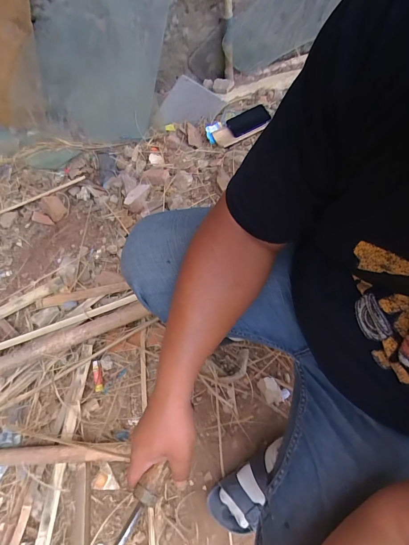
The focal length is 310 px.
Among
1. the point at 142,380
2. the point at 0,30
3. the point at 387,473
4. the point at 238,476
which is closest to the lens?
the point at 387,473

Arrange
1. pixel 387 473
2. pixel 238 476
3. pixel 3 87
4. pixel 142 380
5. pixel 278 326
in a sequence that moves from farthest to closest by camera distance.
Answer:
pixel 3 87 → pixel 142 380 → pixel 238 476 → pixel 278 326 → pixel 387 473

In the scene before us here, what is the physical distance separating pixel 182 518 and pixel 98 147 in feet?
3.495

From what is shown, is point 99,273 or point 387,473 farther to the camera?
point 99,273

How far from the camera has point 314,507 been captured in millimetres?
315

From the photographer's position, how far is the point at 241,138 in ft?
3.412

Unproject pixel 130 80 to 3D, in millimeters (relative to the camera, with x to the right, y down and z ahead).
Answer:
(-243, -633, 1026)

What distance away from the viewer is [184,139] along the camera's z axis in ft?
3.485

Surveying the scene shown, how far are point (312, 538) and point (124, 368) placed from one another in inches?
22.52

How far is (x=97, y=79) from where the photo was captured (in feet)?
3.218

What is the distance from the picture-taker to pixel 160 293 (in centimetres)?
43.9

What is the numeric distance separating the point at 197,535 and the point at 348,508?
460 millimetres

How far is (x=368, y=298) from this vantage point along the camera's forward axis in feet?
0.952

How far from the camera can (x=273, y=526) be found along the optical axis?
1.057 feet

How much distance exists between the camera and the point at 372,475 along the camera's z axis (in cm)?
32.3

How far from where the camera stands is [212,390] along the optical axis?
28.79 inches

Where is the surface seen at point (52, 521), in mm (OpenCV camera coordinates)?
(-312, 511, 638)

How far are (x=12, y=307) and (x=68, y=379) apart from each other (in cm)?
25.7

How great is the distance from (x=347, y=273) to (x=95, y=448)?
623mm

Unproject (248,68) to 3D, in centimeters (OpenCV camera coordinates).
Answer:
(15.4, -70.7, 107.9)

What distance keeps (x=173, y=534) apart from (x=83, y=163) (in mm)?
1061

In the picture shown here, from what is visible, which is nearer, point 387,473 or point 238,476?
point 387,473

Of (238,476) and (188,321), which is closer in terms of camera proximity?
(188,321)
